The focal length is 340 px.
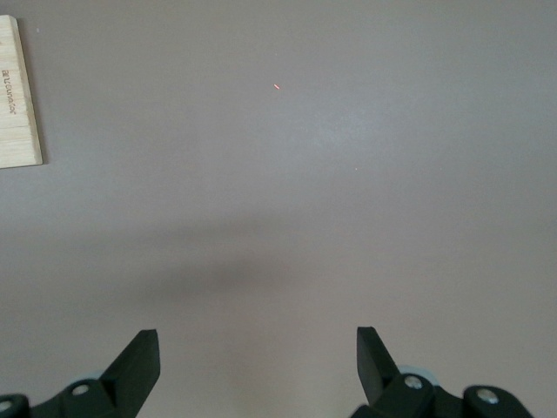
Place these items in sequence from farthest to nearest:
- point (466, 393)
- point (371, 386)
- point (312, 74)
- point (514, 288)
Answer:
point (514, 288) > point (312, 74) > point (371, 386) > point (466, 393)

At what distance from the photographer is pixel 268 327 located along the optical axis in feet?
2.009

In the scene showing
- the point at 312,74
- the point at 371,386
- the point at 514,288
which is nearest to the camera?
the point at 371,386

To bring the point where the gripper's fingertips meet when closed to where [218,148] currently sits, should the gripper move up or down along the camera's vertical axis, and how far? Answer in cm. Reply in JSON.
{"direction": "up", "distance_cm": 16.5}

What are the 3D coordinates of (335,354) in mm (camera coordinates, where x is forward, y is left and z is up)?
(618, -101, -266)

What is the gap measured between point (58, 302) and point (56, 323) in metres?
0.041

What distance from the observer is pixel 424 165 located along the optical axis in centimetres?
57.5

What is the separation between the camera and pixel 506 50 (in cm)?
55.1

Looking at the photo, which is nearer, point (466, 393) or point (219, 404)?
point (466, 393)

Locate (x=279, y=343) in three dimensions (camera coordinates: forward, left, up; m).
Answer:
(0.616, 0.001, -0.244)

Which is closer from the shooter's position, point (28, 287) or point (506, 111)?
point (506, 111)

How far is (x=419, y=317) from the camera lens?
608mm

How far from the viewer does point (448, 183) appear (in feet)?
1.897

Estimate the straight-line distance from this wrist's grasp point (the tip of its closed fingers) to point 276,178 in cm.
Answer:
43.1

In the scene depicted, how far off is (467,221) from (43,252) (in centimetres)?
75.4

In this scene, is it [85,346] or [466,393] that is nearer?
[466,393]

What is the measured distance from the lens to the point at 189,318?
611 mm

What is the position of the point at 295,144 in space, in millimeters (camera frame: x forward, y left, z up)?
(572, -25, 112)

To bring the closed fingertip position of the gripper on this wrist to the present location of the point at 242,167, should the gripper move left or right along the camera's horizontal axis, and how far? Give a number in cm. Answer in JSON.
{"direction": "left", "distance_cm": 5.5}

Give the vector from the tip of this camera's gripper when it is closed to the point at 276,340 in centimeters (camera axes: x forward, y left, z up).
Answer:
(45.1, -0.3, -17.7)

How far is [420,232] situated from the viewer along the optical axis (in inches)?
23.18

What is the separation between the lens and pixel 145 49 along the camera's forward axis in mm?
556

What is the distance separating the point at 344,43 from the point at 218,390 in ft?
2.152

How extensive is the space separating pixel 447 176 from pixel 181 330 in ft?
1.794

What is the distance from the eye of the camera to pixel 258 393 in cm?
62.8

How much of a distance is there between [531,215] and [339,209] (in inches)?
13.24

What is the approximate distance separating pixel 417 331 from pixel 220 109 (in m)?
0.527
